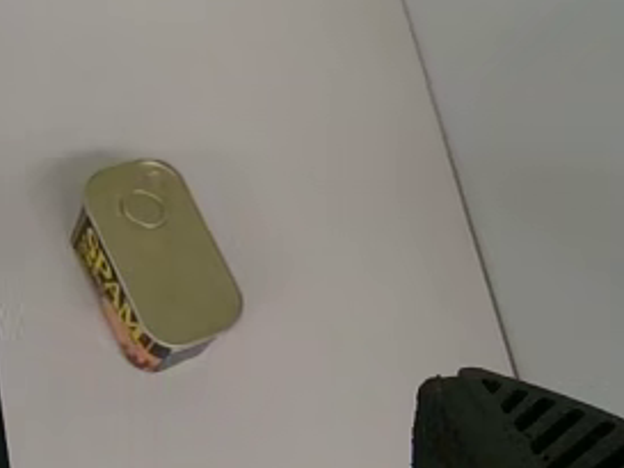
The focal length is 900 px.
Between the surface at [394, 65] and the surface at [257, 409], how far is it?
about 265mm
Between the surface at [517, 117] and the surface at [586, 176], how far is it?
about 65mm
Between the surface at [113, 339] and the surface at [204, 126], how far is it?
about 149mm
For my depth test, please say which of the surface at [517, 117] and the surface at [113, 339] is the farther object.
the surface at [517, 117]
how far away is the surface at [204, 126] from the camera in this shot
about 541mm
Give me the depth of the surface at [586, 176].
about 516mm
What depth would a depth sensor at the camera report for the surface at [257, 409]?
about 476mm
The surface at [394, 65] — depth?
about 624mm
